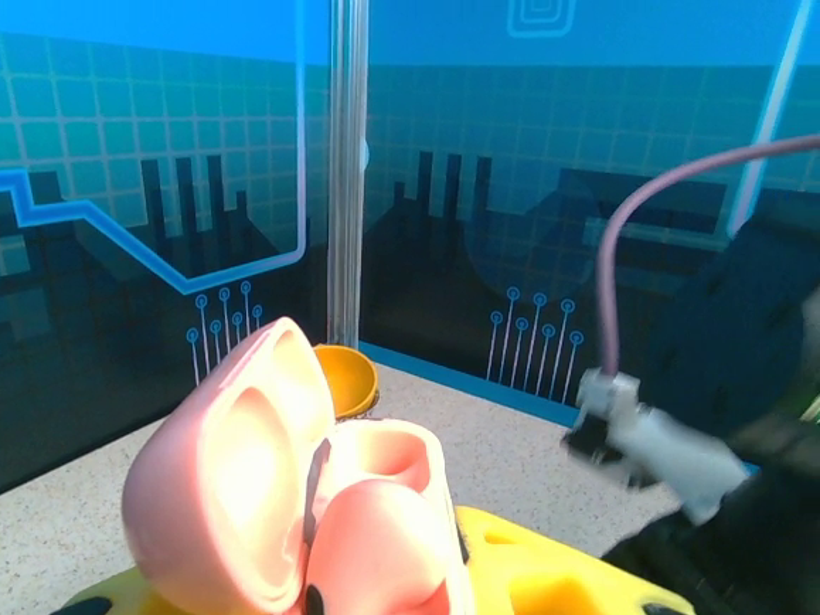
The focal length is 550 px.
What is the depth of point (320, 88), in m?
0.752
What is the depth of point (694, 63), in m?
0.549
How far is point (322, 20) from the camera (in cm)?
72.3
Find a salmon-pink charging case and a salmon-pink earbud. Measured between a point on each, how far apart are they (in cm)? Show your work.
Salmon-pink charging case: pixel (214, 499), depth: about 4.7 cm
Salmon-pink earbud: pixel (381, 549), depth: about 5.7 cm
Offset across the image: about 1.7 cm
Depth offset = 5.7 - 4.7 = 1.0 cm
Total distance = sqrt(offset across the image^2 + depth offset^2) = sqrt(1.7^2 + 1.0^2) = 2.0 cm
